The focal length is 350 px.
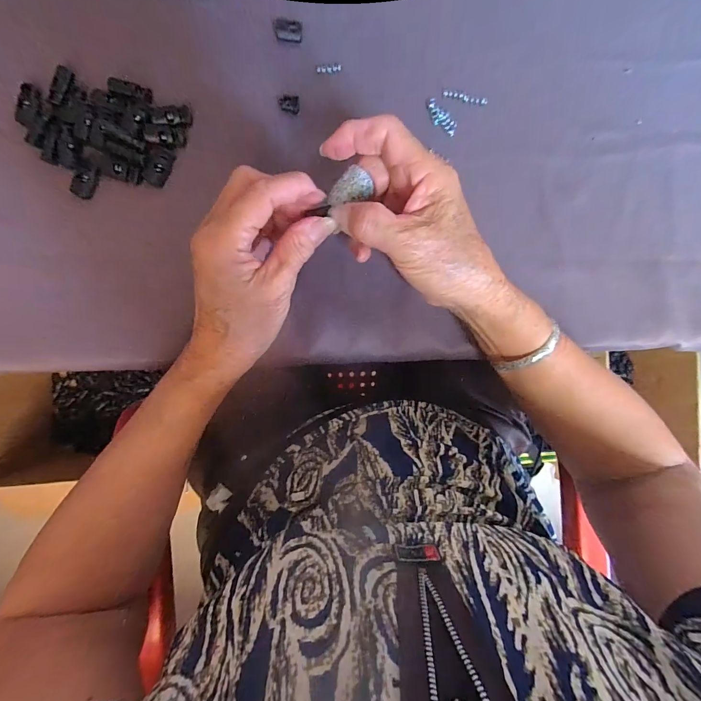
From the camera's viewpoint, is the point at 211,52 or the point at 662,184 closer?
the point at 211,52

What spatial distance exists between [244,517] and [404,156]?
292 millimetres

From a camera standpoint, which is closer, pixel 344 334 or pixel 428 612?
pixel 428 612

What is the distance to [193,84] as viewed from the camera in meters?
0.271

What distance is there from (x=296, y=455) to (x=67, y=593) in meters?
0.161

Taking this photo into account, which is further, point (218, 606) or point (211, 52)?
point (211, 52)

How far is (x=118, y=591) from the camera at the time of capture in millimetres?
238

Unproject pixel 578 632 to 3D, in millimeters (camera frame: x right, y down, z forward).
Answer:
(111, 138, 171)

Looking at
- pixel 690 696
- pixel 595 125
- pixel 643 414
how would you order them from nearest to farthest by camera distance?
pixel 690 696
pixel 643 414
pixel 595 125

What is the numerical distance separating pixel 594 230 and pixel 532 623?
0.316 meters

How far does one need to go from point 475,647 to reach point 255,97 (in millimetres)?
383

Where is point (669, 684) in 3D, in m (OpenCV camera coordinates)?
(0.140, 0.147, 0.154)

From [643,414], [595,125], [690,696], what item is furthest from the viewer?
[595,125]

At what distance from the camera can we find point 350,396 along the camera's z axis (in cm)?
40.3

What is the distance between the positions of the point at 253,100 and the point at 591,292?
332 millimetres

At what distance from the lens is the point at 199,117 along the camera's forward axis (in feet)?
0.894

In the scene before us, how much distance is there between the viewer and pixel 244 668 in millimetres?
163

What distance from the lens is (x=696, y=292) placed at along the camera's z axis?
1.105 ft

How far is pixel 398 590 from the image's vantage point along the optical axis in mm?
183

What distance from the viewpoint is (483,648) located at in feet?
0.527

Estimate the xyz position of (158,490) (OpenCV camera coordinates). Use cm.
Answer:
(-13.5, 9.9, 24.7)

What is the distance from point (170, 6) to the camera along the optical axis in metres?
0.270

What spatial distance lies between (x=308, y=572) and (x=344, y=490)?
0.072 meters
